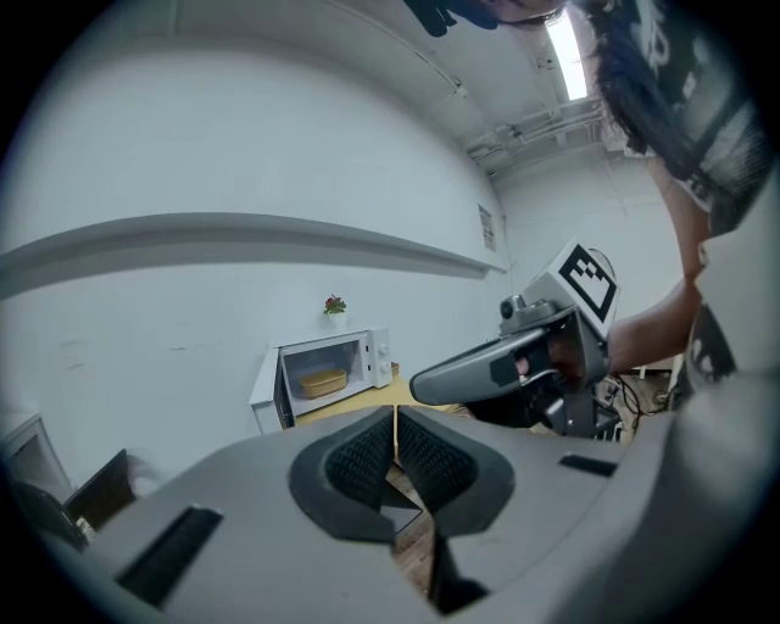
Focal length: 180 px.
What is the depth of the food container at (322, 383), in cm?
62.4
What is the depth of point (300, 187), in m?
0.69
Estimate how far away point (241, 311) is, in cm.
66.8
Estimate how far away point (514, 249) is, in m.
2.36
